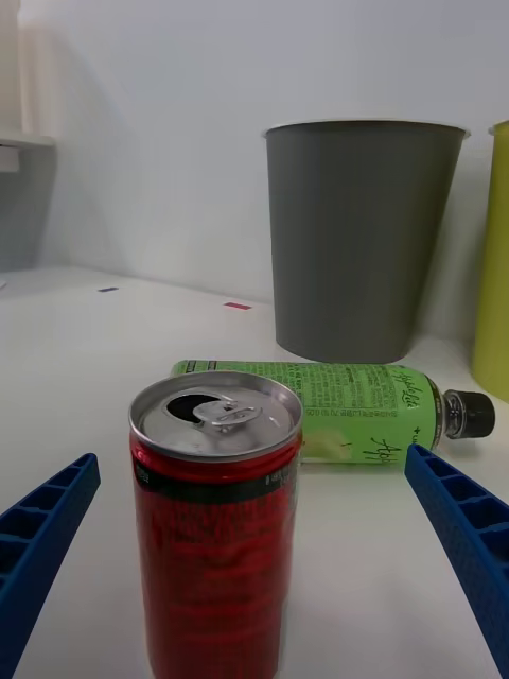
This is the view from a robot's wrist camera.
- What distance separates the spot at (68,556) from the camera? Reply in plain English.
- The camera is 0.201 m from the spot at (68,556).
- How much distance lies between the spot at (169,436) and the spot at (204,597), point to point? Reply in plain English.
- Just about 0.049 m.
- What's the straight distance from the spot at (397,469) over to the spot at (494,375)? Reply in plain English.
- ~0.171 m
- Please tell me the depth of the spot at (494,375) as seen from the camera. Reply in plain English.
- Its depth is about 0.376 m.
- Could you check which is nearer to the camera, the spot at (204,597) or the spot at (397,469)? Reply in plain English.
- The spot at (204,597) is nearer the lens.
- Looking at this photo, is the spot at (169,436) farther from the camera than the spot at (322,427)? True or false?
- false
